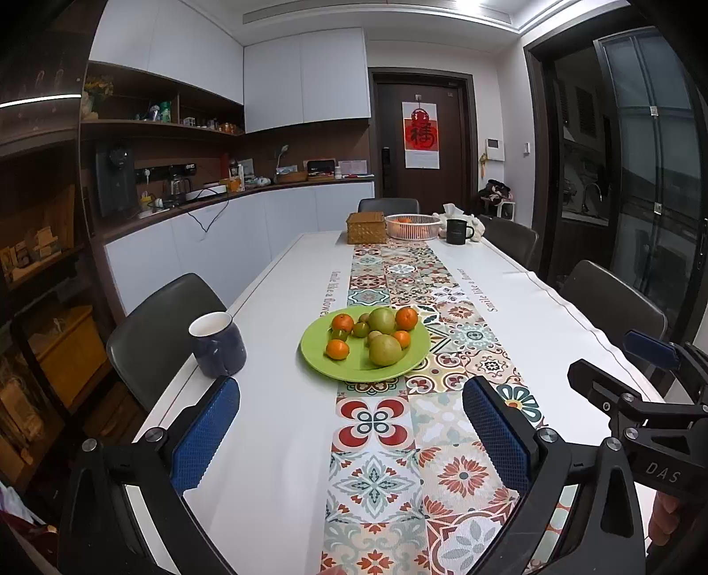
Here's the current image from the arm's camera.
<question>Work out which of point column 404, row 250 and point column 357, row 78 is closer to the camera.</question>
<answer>point column 404, row 250</answer>
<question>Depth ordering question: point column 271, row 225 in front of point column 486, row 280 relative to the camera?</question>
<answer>no</answer>
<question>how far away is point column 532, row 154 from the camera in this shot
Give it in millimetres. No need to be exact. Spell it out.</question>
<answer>one thousand five hundred thirty millimetres</answer>
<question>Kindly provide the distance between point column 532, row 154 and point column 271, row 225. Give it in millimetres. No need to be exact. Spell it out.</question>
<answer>two thousand two hundred twenty millimetres</answer>
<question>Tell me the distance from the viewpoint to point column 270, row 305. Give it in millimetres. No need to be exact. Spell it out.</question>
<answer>six hundred forty-two millimetres</answer>
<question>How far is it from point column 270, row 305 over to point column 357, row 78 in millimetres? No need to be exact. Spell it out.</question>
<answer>one thousand nine hundred ninety-two millimetres</answer>
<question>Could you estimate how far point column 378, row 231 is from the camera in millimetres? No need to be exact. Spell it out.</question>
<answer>one thousand seventy-five millimetres</answer>
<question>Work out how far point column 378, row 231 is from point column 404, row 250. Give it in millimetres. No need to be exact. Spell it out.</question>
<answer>one hundred fifty-one millimetres</answer>
